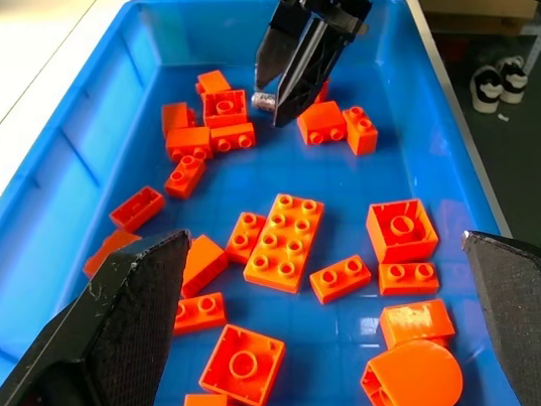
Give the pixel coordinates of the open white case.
not found
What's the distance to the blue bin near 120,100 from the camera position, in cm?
about 29.5 centimetres
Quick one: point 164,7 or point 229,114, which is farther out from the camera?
point 164,7
